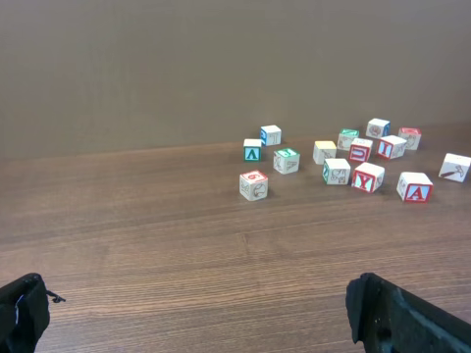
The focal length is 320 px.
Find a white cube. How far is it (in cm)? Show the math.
Position in the image: (455, 166)
Edge pixels: (451, 180), (458, 155)
Apparent span = sqrt((458 - 451)^2 + (180 - 155)^2) = 26 px
Physical span: about 3.7 cm
Distance from the camera = focal length * physical span / apparent span = 320 * 3.7 / 26 = 45.5 cm
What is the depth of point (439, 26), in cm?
56.9
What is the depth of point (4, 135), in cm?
60.4
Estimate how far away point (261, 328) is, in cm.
27.9
